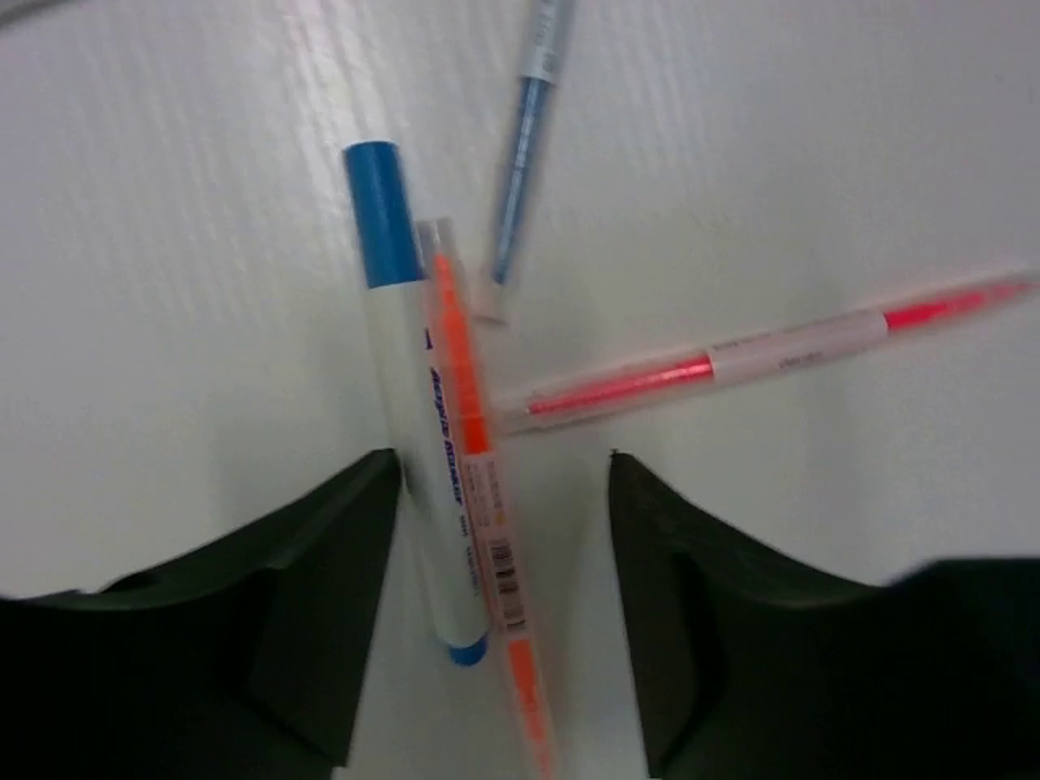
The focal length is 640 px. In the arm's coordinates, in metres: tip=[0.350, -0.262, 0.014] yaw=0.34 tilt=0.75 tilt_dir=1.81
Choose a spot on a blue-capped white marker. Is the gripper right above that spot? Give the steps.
Blue-capped white marker: pixel (395, 299)
Where the gripper would land: (497, 468)
Error right in the image ~ -0.021 m
Error up in the image ~ 0.039 m
Image right, in the arm's axes = (cos(yaw), sin(yaw)) = (cos(0.34), sin(0.34)) = (0.943, 0.333)
Image up, in the arm's axes = (-sin(yaw), cos(yaw)) = (-0.333, 0.943)
Move = error right * image right + error up * image up = -0.021 * (0.943, 0.333) + 0.039 * (-0.333, 0.943) = (-0.033, 0.030) m
Goal = tip + move = (0.350, -0.262) + (-0.033, 0.030) = (0.317, -0.232) m
Distance to move = sqrt((-0.033)**2 + 0.030**2) = 0.045 m
Lined up (within 0.02 m)? 0.045 >= 0.02, so no
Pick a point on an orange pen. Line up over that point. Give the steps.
Orange pen: pixel (449, 316)
Where the gripper would land: (497, 468)
Error right in the image ~ -0.011 m
Error up in the image ~ 0.036 m
Image right, in the arm's axes = (cos(yaw), sin(yaw)) = (cos(0.34), sin(0.34)) = (0.943, 0.333)
Image up, in the arm's axes = (-sin(yaw), cos(yaw)) = (-0.333, 0.943)
Move = error right * image right + error up * image up = -0.011 * (0.943, 0.333) + 0.036 * (-0.333, 0.943) = (-0.022, 0.030) m
Goal = tip + move = (0.350, -0.262) + (-0.022, 0.030) = (0.328, -0.232) m
Distance to move = sqrt((-0.022)**2 + 0.030**2) = 0.037 m
Lined up already (within 0.02 m)? 0.037 >= 0.02, so no
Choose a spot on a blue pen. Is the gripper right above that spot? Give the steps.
Blue pen: pixel (546, 39)
Where the gripper would land: (497, 468)
Error right in the image ~ 0.013 m
Error up in the image ~ 0.096 m
Image right, in the arm's axes = (cos(yaw), sin(yaw)) = (cos(0.34), sin(0.34)) = (0.943, 0.333)
Image up, in the arm's axes = (-sin(yaw), cos(yaw)) = (-0.333, 0.943)
Move = error right * image right + error up * image up = 0.013 * (0.943, 0.333) + 0.096 * (-0.333, 0.943) = (-0.020, 0.095) m
Goal = tip + move = (0.350, -0.262) + (-0.020, 0.095) = (0.330, -0.167) m
Distance to move = sqrt((-0.020)**2 + 0.095**2) = 0.097 m
Lined up (within 0.02 m)? 0.097 >= 0.02, so no
